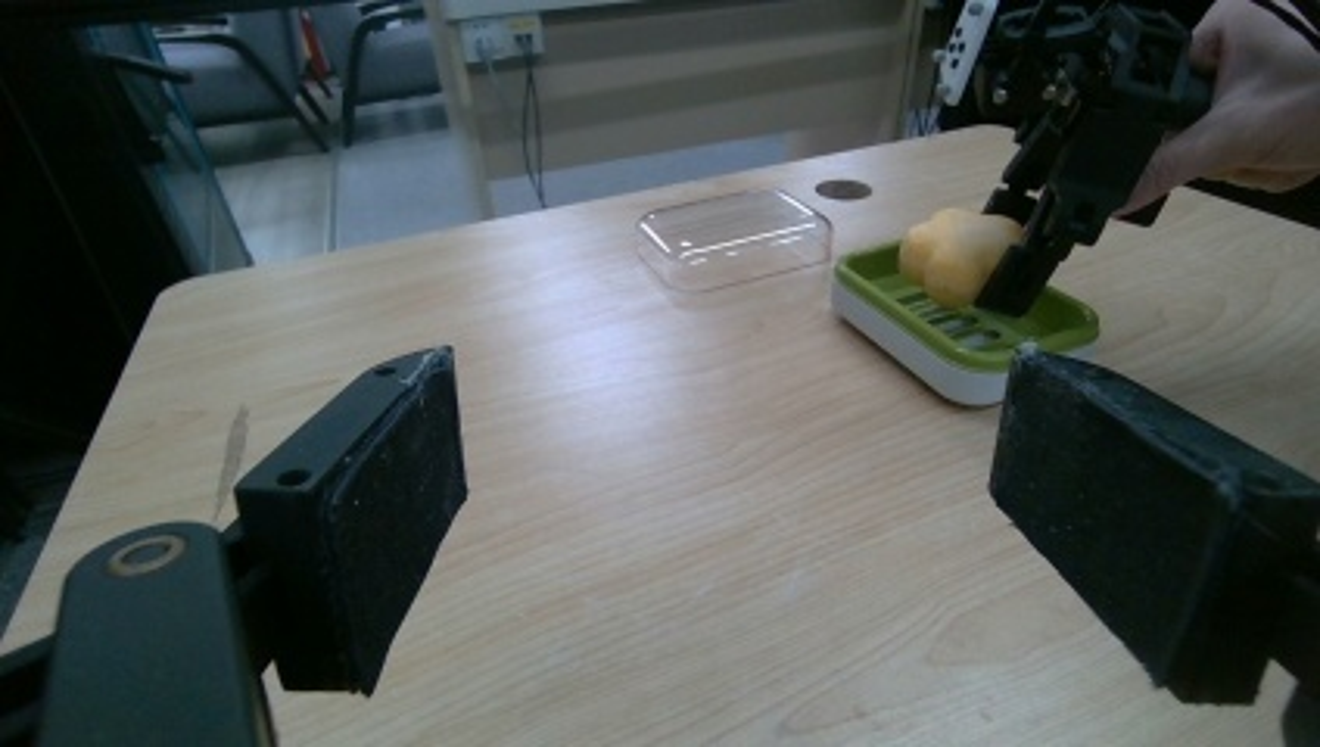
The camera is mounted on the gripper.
Would panning the wrist camera slightly right bring the dish near column 1075, row 328 nearer the image centre?
Yes.
To drop the soap out of the shot soonest, which way should the camera pan, right or left?
Left.
